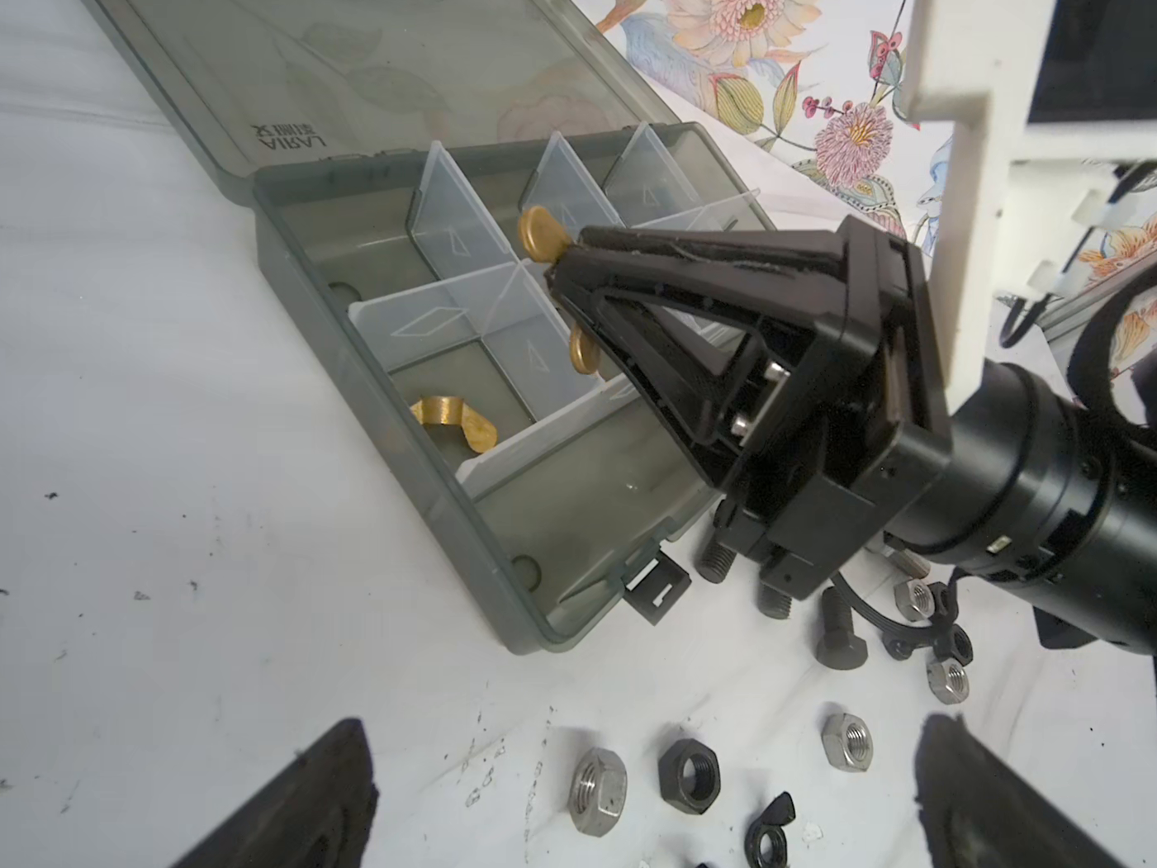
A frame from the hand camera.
> Looking at this photo, what's the depth of the grey organizer box? Report lengths in inches. Leave out the unit.
11.3
> The black hex nut at (690,793) less wide than 0.57 inches?
nope
> What's the z-distance of the black hex nut at (690,793) from the camera? Report lengths in inches. Leave out the unit.
9.5
> Any idea how far the black hex nut at (690,793) is from the grey organizer box at (349,122)? Report lengths in inches. Leave out the unit.
13.6
